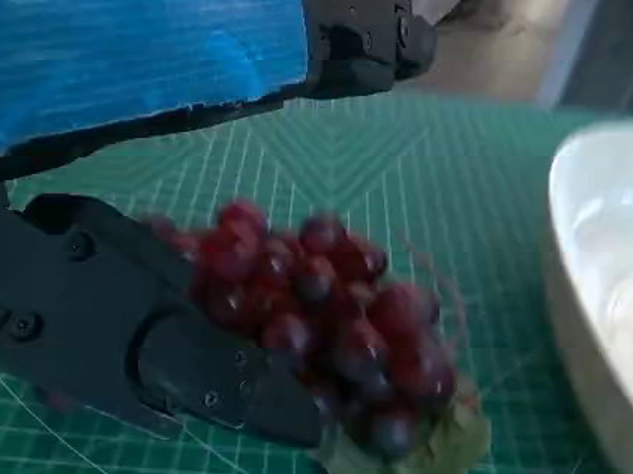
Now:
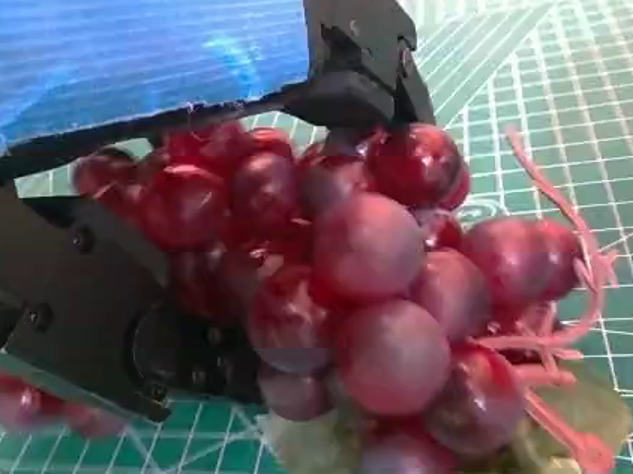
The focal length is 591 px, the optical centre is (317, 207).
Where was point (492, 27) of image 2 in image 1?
[383, 131]
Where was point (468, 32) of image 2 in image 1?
[367, 129]
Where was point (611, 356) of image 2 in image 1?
hidden
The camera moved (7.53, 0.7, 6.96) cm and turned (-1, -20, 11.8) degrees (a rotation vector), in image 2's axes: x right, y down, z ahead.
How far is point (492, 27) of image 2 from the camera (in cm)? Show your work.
Same point in image 1: (383, 131)
Lens distortion: small
Without the rotation = (383, 131) rotated by (1, 20, -11.8) degrees = (588, 76)
Disparity in x = 588 - 492 = 96 px
Pixels from centre = 588 - 317 = 271 px
Depth = (focal length * move right - pixels from centre * move ahead) / disparity = (591 * 7.53 - 271 * 6.96) / 96 = (4450.23 - 1886.16) / 96 = 2564.07 / 96 = 26.7 cm
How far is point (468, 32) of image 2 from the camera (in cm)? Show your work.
Same point in image 1: (367, 129)
Lens distortion: small
Without the rotation = (367, 129) rotated by (1, 20, -11.8) degrees = (569, 79)
Disparity in x = 569 - 468 = 101 px
Pixels from centre = 569 - 317 = 252 px
Depth = (focal length * move right - pixels from centre * move ahead) / disparity = (591 * 7.53 - 252 * 6.96) / 101 = (4450.23 - 1753.92) / 101 = 2696.31 / 101 = 26.7 cm
